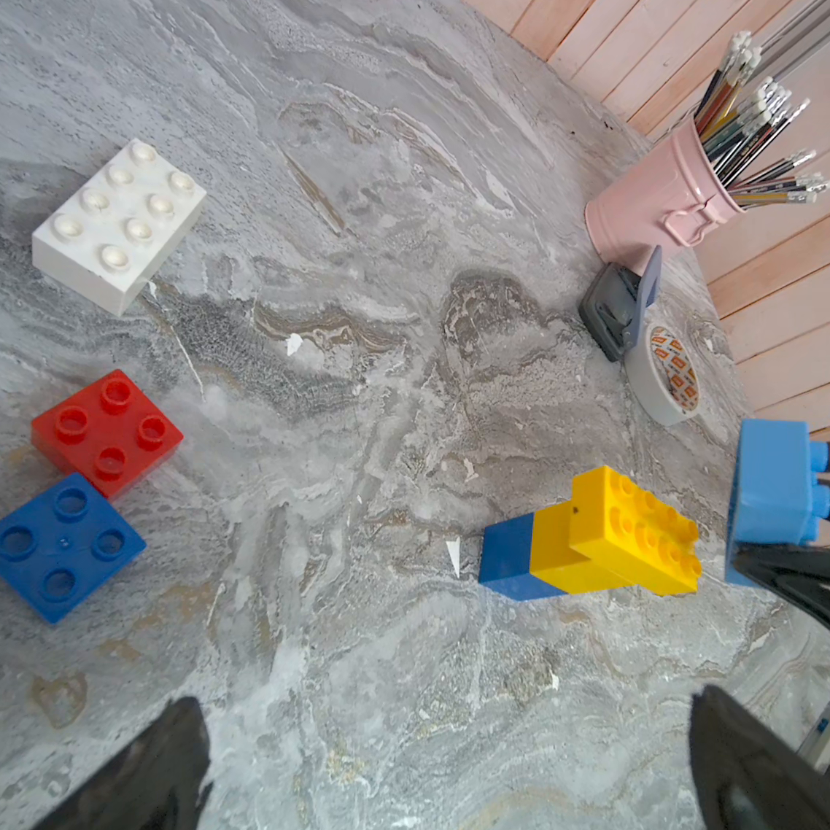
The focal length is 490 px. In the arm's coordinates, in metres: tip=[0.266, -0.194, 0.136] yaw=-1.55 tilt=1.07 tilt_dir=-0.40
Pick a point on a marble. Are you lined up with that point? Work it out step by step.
Marble: pixel (429, 718)
Where the gripper would land if lowered vertically: (250, 702)
Gap right in the image: about 0.083 m
Gap up in the image: about -0.007 m
Image right, in the arm's axes = (cos(yaw), sin(yaw)) = (cos(-1.55), sin(-1.55)) = (0.021, -1.000)
Image up, in the arm's axes = (-sin(yaw), cos(yaw)) = (1.000, 0.021)
Move = gap right * image right + gap up * image up = 0.083 * (0.021, -1.000) + (-0.007) * (1.000, 0.021) = (-0.005, -0.083) m
Goal = tip + move = (0.266, -0.194) + (-0.005, -0.083) = (0.261, -0.277) m
Distance to move = sqrt((-0.005)^2 + (-0.083)^2) = 0.083 m
Lined up (within 0.02 m)? 0.083 >= 0.02, so no
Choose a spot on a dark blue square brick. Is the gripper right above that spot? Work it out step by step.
Dark blue square brick: pixel (65, 542)
Where the gripper would land if lowered vertically: (250, 702)
Gap right in the image: about -0.068 m
Gap up in the image: about 0.041 m
Image right, in the arm's axes = (cos(yaw), sin(yaw)) = (cos(-1.55), sin(-1.55)) = (0.021, -1.000)
Image up, in the arm's axes = (-sin(yaw), cos(yaw)) = (1.000, 0.021)
Move = gap right * image right + gap up * image up = -0.068 * (0.021, -1.000) + 0.041 * (1.000, 0.021) = (0.040, 0.069) m
Goal = tip + move = (0.266, -0.194) + (0.040, 0.069) = (0.306, -0.125) m
Distance to move = sqrt(0.040^2 + 0.069^2) = 0.080 m
Lined up (within 0.02 m)? 0.080 >= 0.02, so no
